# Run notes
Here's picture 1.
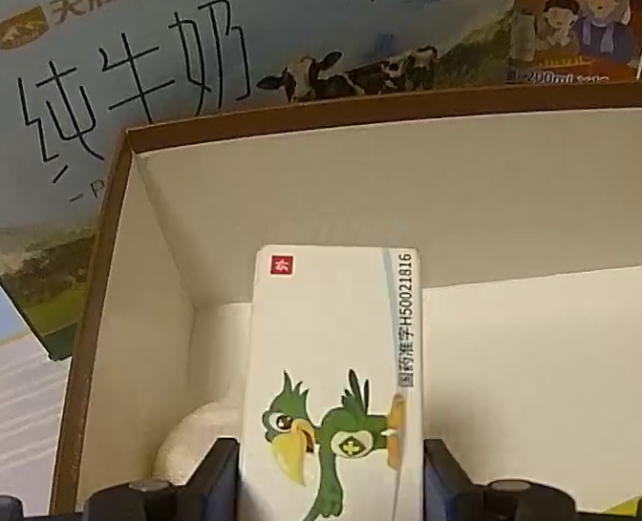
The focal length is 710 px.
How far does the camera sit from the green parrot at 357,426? 0.151 metres.
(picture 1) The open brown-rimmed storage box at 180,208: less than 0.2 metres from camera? No.
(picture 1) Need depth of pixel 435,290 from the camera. 0.349 metres.
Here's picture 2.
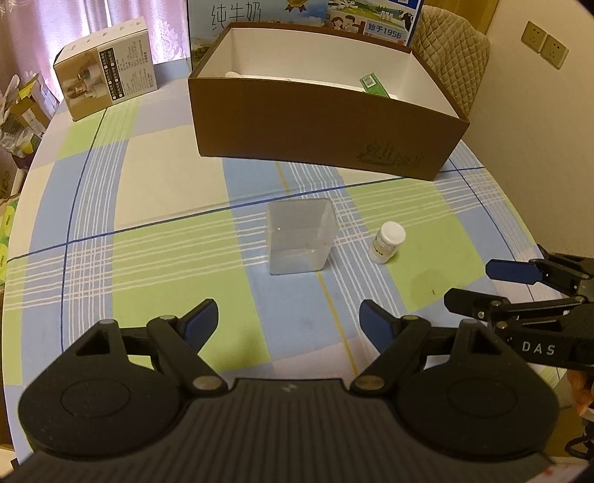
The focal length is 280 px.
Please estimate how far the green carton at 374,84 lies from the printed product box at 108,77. 0.471 metres.
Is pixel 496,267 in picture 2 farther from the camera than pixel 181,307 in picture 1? No.
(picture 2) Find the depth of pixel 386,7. 0.417 metres.
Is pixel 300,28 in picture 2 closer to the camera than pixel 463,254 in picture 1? No.
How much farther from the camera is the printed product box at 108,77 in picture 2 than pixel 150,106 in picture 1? 0.086 metres.
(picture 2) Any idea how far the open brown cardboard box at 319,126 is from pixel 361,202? 0.109 metres.
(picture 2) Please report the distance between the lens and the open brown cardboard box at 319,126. 0.309 metres.
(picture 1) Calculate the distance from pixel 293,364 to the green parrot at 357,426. 0.020 metres.
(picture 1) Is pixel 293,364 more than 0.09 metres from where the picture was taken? Yes.
